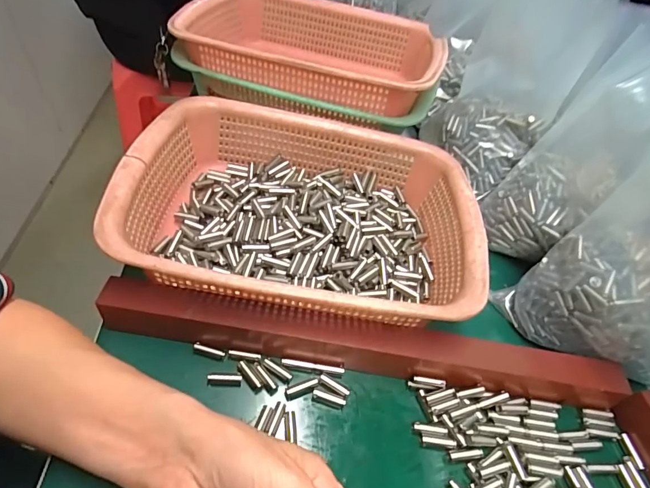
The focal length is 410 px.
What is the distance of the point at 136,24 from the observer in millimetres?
966

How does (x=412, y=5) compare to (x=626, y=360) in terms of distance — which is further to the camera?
(x=412, y=5)

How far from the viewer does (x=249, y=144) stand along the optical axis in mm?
428

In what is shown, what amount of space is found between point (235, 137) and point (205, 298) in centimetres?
19.4

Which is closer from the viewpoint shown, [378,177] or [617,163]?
[617,163]

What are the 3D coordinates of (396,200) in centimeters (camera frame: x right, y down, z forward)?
(7.8, -4.7, 44.5)

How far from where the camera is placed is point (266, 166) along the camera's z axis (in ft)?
1.444

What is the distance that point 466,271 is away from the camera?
1.053 feet

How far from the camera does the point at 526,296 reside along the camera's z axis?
14.04 inches

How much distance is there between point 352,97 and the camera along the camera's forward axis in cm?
42.5

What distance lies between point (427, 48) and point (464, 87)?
9.9cm

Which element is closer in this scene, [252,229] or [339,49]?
[252,229]

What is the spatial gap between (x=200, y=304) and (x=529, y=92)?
38.6 cm

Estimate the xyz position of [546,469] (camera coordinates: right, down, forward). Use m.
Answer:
(0.154, 0.156, 0.282)

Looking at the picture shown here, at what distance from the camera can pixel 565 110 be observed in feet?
1.338

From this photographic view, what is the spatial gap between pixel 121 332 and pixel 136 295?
0.040 m

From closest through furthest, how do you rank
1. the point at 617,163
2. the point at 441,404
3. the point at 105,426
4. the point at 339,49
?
the point at 105,426 → the point at 441,404 → the point at 617,163 → the point at 339,49

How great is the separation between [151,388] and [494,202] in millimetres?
358

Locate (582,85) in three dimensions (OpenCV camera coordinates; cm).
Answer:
(24.8, -15.2, 39.7)

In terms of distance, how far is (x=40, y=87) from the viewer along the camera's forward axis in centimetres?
124.3

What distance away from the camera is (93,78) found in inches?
46.23

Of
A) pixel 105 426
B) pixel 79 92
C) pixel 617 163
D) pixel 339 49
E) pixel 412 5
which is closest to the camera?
pixel 105 426

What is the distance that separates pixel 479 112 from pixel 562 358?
10.32 inches
